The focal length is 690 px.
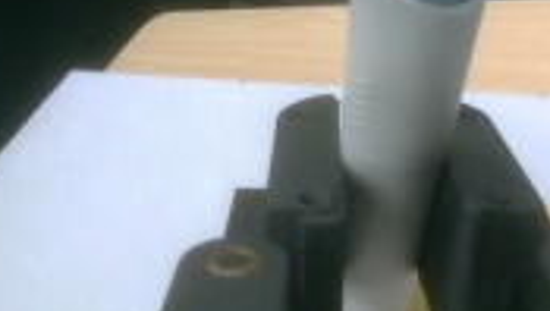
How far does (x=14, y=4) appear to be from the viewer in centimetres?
126.7

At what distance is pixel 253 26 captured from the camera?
530 mm

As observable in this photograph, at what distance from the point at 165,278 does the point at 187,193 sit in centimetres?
5.6

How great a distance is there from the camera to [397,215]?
8.8 centimetres

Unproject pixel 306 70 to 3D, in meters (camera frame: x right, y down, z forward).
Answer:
(0.022, -0.058, 0.461)

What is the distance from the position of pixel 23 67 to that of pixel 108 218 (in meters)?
0.973

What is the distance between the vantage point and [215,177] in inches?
15.87

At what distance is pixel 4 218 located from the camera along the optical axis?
0.473 metres

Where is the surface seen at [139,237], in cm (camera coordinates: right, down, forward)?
(-7.6, 4.6, 39.9)

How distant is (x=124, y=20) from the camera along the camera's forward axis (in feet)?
4.688

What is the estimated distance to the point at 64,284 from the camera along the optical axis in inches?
15.83

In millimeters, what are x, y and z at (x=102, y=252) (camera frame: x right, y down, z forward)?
(-99, 55, 404)

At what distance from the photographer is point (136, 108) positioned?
0.491 meters

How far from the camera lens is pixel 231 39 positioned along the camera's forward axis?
530mm

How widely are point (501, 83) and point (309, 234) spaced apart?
0.323 meters

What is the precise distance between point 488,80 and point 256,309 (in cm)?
34.0

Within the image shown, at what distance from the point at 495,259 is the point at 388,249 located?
0.021 m
